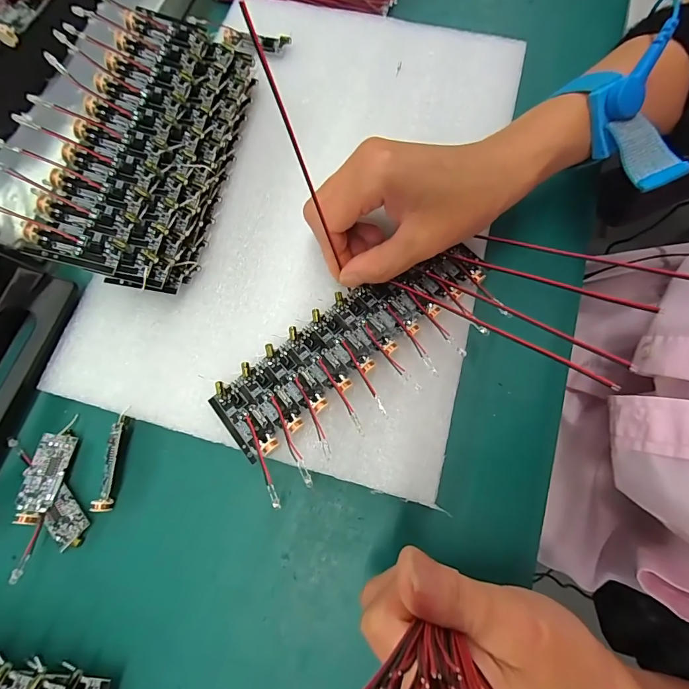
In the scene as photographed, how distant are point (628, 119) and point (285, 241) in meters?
0.18

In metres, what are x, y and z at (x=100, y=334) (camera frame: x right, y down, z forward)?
(-0.137, -0.006, 0.221)

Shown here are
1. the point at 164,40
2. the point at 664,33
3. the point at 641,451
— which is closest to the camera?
the point at 664,33

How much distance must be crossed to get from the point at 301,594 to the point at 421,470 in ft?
0.27

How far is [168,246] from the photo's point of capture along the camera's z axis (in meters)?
0.21

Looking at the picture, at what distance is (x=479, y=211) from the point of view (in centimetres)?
18.3

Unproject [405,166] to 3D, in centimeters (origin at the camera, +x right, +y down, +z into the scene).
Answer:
(2.6, -7.8, 17.2)

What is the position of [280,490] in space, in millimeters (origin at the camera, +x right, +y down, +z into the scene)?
(-33, 76, 205)

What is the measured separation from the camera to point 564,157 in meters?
0.19

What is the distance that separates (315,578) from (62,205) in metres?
0.22

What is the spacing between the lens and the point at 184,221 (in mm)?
215

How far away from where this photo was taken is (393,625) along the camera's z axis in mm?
125

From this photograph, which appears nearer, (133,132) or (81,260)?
(81,260)

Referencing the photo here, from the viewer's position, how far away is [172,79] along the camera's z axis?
225mm

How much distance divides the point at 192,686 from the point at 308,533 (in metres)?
0.08

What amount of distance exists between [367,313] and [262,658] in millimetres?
173

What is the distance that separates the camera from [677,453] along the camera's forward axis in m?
0.19

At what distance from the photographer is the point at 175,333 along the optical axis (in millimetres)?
220

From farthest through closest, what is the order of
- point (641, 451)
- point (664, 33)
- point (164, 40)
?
point (164, 40), point (641, 451), point (664, 33)

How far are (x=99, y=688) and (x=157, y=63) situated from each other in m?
0.32

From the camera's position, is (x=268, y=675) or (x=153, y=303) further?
(x=153, y=303)

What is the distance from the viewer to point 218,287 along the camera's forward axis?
22.8 cm

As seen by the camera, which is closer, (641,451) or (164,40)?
(641,451)
